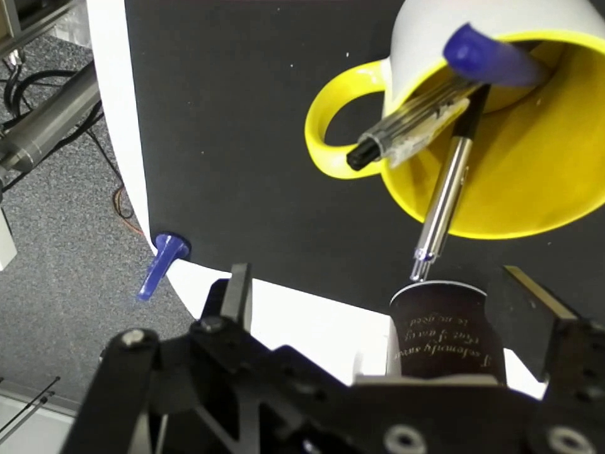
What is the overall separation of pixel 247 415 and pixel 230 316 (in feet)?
0.10

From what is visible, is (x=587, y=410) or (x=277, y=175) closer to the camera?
(x=587, y=410)

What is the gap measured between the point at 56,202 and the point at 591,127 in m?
1.71

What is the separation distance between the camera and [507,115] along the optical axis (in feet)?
0.76

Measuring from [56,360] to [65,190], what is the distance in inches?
59.66

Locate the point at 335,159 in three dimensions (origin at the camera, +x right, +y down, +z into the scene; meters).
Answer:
(0.013, -0.028, 0.188)

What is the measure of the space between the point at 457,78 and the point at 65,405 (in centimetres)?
358.7

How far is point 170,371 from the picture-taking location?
0.11m

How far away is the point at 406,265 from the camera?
357mm

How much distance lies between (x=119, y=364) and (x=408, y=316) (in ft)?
0.96

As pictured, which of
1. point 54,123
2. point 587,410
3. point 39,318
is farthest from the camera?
point 39,318

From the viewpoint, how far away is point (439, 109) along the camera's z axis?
0.488ft

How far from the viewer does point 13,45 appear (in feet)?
1.79

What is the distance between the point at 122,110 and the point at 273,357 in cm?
25.5

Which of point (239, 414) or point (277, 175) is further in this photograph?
point (277, 175)

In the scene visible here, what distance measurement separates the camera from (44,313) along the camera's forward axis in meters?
2.20

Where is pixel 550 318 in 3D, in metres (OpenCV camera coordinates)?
(0.069, 0.026, 0.130)

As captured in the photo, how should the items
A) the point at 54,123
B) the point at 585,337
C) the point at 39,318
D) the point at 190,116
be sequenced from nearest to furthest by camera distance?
1. the point at 585,337
2. the point at 190,116
3. the point at 54,123
4. the point at 39,318

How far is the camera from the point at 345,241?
0.35 m

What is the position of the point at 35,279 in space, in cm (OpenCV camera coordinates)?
(-118.3, 23.1, 199.1)

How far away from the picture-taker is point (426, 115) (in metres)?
0.14

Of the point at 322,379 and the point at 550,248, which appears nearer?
the point at 322,379

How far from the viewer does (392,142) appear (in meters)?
0.14
